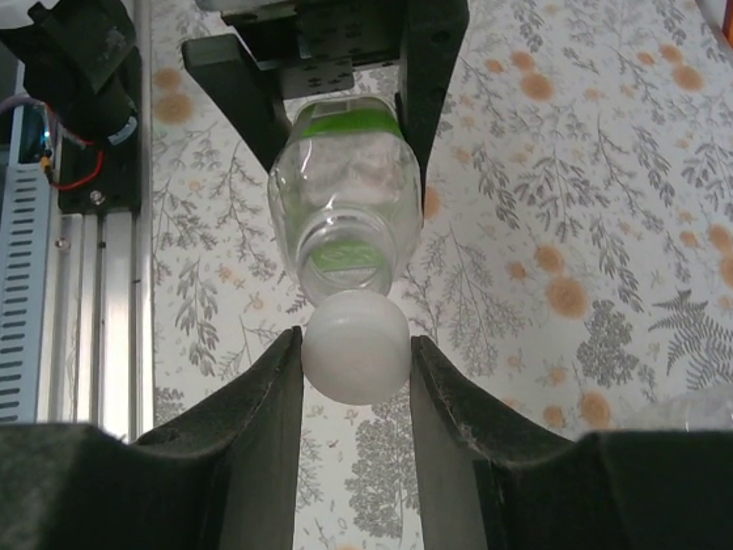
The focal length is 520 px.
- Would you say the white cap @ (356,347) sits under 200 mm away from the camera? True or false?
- true
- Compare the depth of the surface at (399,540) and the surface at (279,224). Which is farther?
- The surface at (399,540) is further.
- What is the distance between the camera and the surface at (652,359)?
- It's about 479 mm away.
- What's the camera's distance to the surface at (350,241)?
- The surface at (350,241) sits about 169 mm away.
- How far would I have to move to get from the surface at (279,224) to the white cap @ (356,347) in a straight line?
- Roughly 70 mm in a straight line.
